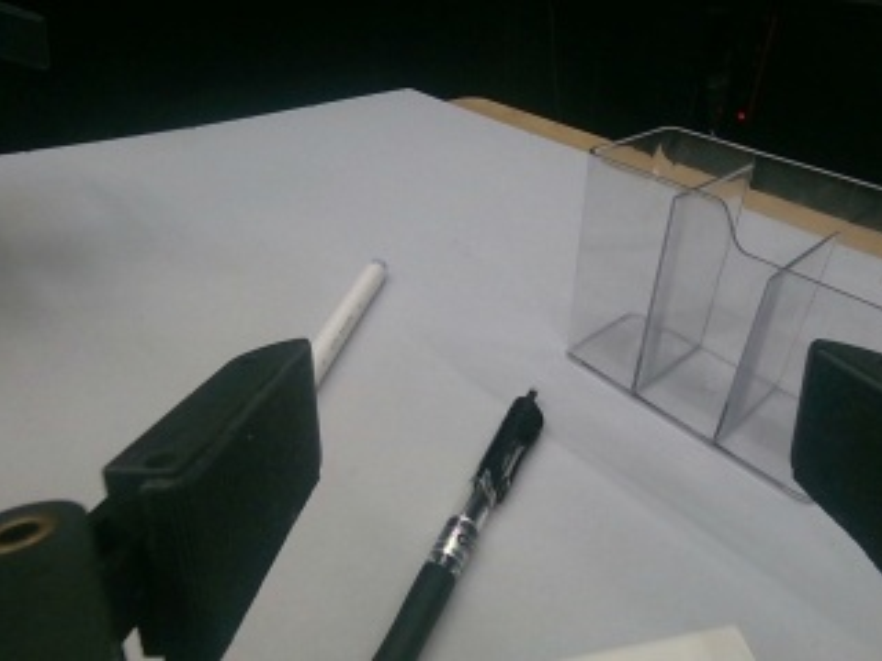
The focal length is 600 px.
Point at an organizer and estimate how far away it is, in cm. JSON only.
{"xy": [704, 268], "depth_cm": 21.7}
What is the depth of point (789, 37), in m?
1.825
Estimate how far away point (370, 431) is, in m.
0.246
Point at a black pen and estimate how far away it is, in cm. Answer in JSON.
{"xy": [423, 604], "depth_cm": 17.5}
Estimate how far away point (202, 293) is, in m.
0.324
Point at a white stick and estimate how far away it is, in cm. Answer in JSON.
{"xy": [329, 340], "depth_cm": 28.2}
